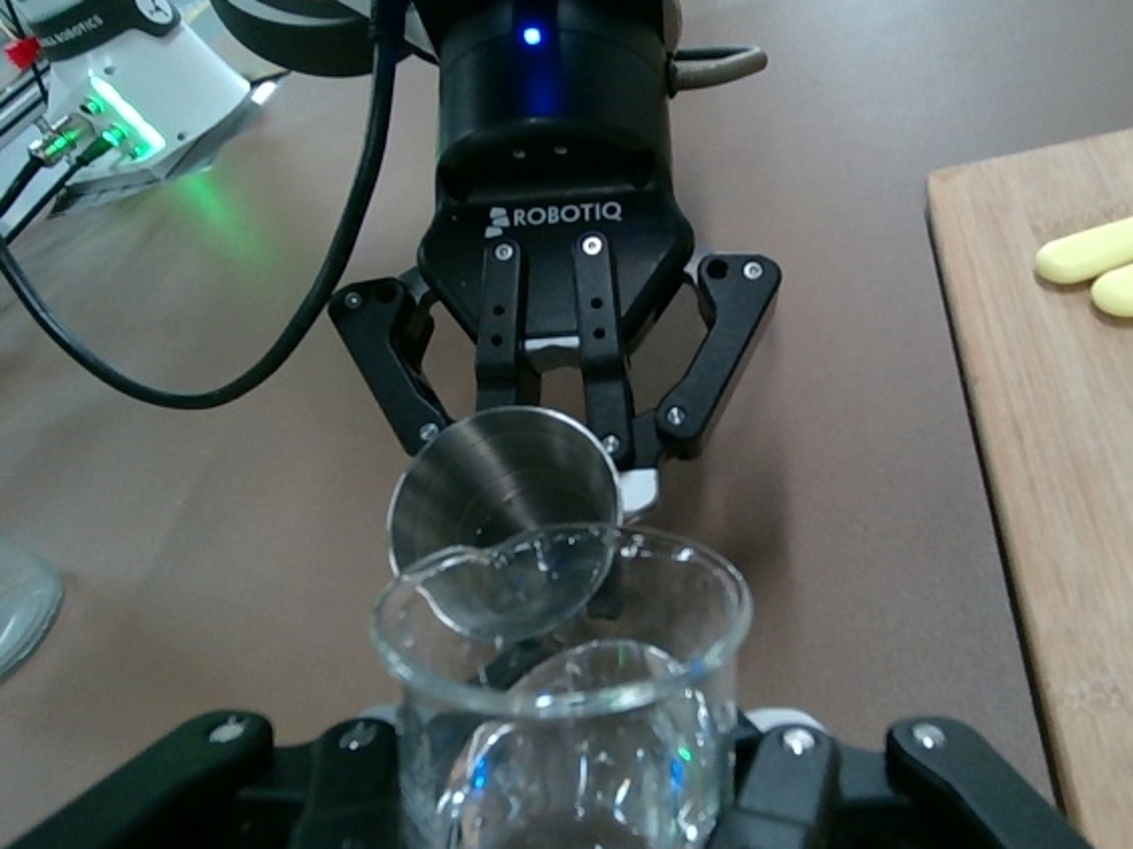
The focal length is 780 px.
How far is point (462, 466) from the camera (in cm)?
17.9
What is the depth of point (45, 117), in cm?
77.8
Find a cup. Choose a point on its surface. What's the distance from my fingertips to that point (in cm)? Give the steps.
Where the fingertips would meet: pixel (598, 670), depth ≈ 16.4 cm
Cup: pixel (561, 656), depth ≈ 14.1 cm
Forward = object depth - fingertip depth = 14.1 - 16.4 = -2.3 cm
Right of the fingertips ≈ -0.5 cm
Down from the fingertips ≈ -1.1 cm
Distance = √(forward² + right² + down²) = √((-2.3)² + (-0.5)² + (-1.1)²) = 2.6 cm
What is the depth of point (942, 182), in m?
0.349
